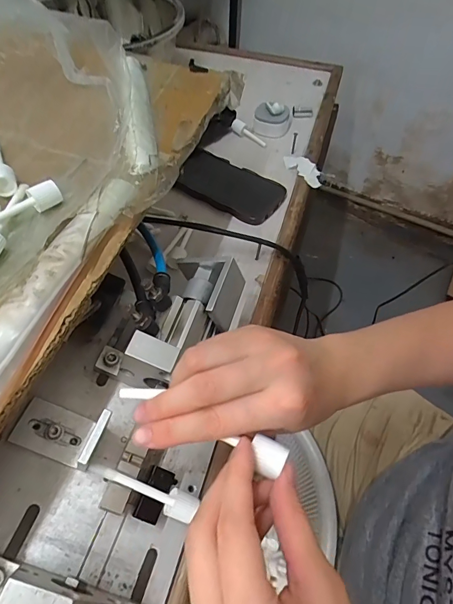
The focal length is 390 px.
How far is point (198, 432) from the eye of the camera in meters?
0.207

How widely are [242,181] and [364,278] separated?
107.7 cm

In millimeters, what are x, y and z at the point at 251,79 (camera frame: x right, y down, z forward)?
(55, -485, 844)

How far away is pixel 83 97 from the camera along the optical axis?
15.05 inches

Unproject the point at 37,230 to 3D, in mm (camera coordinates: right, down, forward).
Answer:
(-146, -55, 298)

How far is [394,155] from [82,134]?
1.292 meters

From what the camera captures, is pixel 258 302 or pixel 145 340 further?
pixel 258 302

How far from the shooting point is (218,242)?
0.474 metres

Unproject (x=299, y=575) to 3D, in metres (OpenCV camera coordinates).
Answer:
(0.032, 0.120, 0.170)

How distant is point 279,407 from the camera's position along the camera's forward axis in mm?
203

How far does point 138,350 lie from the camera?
0.912 feet

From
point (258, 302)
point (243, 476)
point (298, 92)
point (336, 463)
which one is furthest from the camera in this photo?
point (298, 92)

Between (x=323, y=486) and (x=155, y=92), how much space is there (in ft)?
1.613

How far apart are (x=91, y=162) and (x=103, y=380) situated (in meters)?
0.189

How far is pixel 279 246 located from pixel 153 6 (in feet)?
1.681

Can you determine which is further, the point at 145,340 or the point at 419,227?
the point at 419,227

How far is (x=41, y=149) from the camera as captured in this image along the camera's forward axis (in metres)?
0.349

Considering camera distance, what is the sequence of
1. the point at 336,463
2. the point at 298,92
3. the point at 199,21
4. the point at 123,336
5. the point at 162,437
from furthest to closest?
1. the point at 199,21
2. the point at 298,92
3. the point at 336,463
4. the point at 123,336
5. the point at 162,437

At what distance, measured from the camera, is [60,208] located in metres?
0.307

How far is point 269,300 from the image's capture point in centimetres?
42.9

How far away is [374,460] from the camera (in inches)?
18.44

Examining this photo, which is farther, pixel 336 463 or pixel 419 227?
pixel 419 227

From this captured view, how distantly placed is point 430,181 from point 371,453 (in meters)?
1.260
